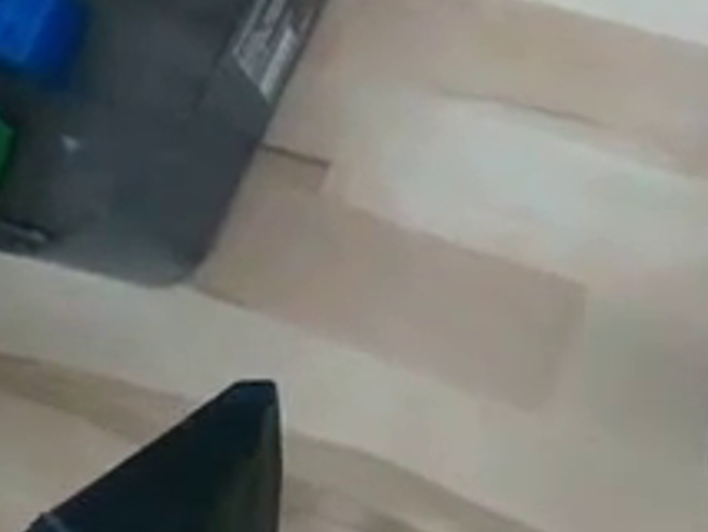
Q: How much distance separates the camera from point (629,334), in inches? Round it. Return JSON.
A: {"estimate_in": 13}
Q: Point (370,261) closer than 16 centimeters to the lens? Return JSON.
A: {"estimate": false}
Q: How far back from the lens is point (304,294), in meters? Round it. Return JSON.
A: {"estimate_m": 0.36}
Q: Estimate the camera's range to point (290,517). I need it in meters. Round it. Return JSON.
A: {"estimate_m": 0.35}
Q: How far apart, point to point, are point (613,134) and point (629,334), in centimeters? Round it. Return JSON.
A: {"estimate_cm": 7}
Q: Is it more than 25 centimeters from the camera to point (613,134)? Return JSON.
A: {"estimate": true}
